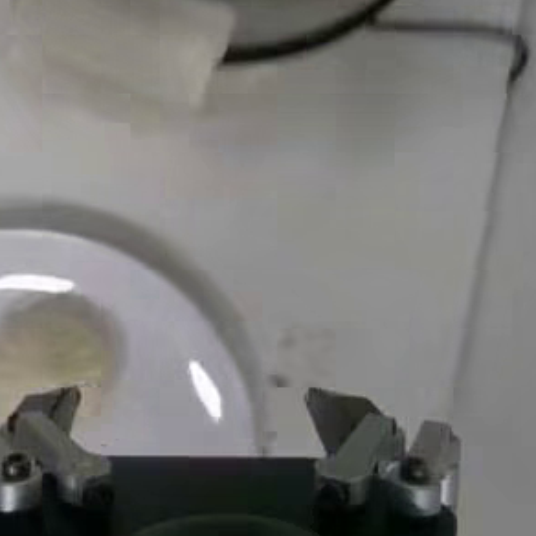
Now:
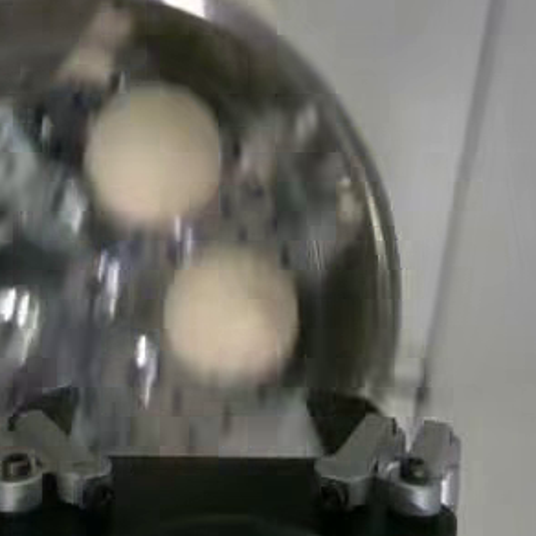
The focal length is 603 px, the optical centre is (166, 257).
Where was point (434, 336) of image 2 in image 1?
[527, 19]
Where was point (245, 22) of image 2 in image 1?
out of view
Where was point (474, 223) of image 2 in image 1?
out of view
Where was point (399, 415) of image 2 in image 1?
[492, 99]
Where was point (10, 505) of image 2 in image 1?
on the gripper
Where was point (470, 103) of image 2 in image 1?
out of view
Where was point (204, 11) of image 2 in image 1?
out of view
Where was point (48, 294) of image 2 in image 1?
out of view
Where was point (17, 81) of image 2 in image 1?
out of view
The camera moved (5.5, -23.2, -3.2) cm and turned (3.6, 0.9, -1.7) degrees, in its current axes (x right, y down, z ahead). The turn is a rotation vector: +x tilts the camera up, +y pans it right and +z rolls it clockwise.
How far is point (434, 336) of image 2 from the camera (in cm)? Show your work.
In image 1: (527, 19)
Lens distortion: small
With the camera's turn undone = (527, 19) rotated by (-3.6, -0.9, 1.7) degrees = (513, 74)
Parallax in y = 74 - 336 = -262 px
Pixels from centre = 74 - 257 = -183 px
Depth = (focal length * move down - pixels from centre * move ahead) / parallax = (603 * (-23.2) - (-183) * (-3.2)) / (-262) = (-13989.6 - 585.6) / (-262) = -14575.2 / (-262) = 55.6 cm
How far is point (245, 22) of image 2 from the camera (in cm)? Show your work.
In image 1: out of view, so can't triangulate
Depth by eye ≈ 30.3 cm
